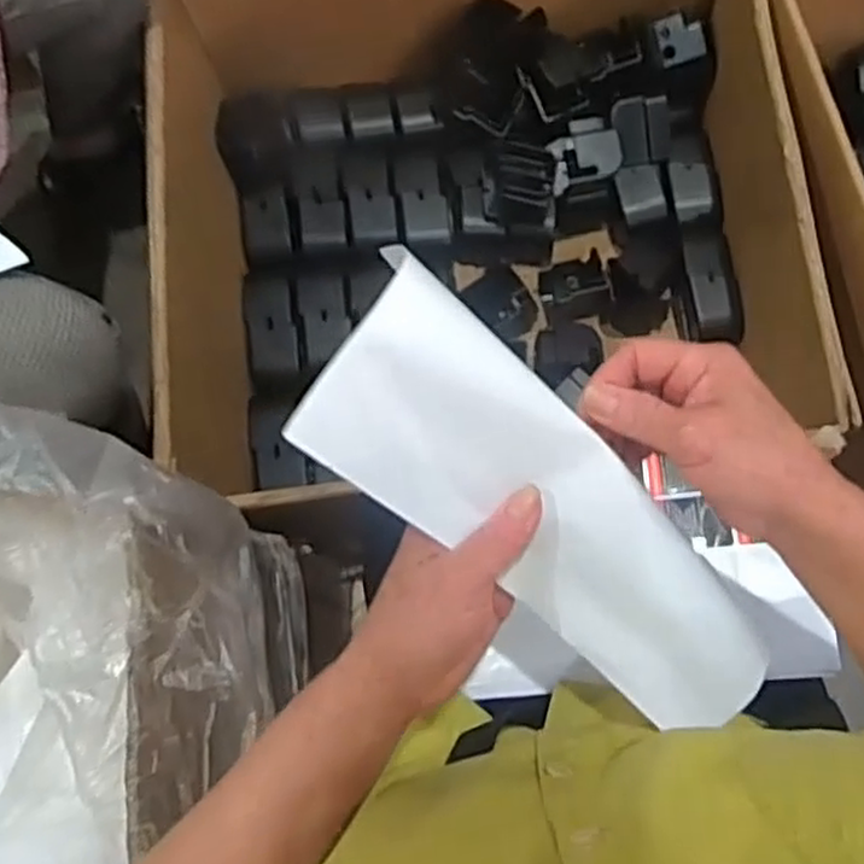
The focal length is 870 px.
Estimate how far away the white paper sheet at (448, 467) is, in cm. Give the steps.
Edge pixels: (346, 338), (728, 720)
Real span: about 24.0 cm
Span in pixels = sqrt((728 - 346)^2 + (720 - 338)^2) = 540 px
Depth = focal length * real span / span in pixels = 870 * 24.0 / 540 = 38.7 cm
